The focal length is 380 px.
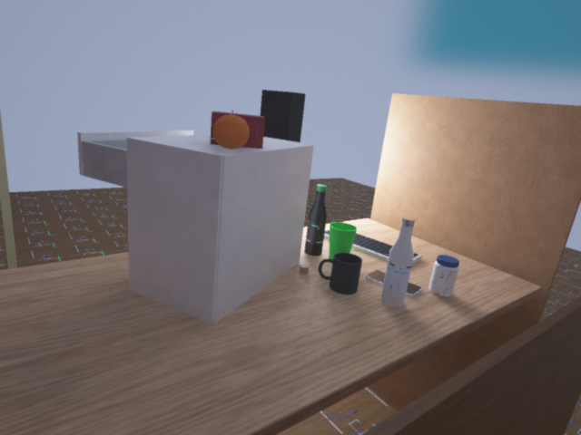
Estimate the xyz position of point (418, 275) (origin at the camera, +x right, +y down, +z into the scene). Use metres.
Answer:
(0.403, 0.181, 1.203)

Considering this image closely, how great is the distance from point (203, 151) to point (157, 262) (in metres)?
0.29

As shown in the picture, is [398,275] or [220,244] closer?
[220,244]

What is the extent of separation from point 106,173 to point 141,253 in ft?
0.68

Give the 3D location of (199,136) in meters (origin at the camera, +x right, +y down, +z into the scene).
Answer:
(-0.237, -0.211, 0.997)

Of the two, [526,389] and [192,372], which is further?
[526,389]

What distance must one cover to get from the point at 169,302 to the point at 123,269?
9.21 inches

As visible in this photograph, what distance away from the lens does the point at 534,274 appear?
4.144ft

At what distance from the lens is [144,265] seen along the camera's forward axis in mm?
887

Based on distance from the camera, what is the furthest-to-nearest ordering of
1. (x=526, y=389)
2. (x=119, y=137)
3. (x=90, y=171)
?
(x=119, y=137)
(x=90, y=171)
(x=526, y=389)

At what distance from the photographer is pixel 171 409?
597mm

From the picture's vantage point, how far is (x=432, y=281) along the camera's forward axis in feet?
3.54

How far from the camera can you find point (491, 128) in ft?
4.36

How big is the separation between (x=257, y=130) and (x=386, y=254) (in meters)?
0.67

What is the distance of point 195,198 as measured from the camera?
774 millimetres

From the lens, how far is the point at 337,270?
1.02 meters

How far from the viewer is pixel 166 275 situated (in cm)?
86.1
